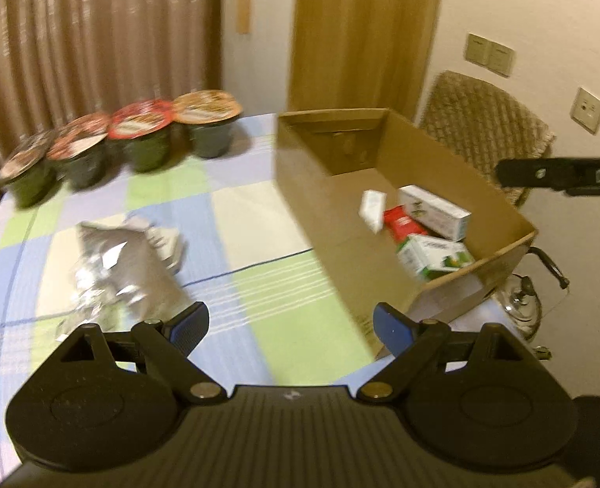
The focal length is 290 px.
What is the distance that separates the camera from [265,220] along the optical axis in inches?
17.10

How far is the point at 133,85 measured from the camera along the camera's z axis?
112.5 centimetres

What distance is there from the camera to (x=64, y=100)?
920 millimetres

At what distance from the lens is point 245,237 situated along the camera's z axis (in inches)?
16.02

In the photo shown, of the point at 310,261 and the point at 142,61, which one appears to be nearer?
the point at 310,261

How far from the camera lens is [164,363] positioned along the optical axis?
0.070m

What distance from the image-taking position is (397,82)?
2.628 ft

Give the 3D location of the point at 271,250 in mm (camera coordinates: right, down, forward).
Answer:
(-38, 8, 395)

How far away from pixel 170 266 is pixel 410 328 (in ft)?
1.028

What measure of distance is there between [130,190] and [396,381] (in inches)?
20.89

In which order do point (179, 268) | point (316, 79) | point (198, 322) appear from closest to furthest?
1. point (198, 322)
2. point (179, 268)
3. point (316, 79)

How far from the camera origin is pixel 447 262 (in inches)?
12.43

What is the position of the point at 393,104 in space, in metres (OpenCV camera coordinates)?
(0.315, -0.460, 0.862)

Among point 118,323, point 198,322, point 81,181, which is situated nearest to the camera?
point 198,322

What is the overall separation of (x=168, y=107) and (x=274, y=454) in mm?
630

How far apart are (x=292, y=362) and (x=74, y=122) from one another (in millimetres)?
658

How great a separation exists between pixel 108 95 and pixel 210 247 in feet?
4.263

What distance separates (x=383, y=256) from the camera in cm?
23.0

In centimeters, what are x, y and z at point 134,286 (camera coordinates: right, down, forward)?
(-17.1, 4.5, 26.7)

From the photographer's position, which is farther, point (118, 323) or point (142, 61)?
point (142, 61)

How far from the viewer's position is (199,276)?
0.355 meters

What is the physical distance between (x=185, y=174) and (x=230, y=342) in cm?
34.0

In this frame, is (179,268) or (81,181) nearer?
(179,268)
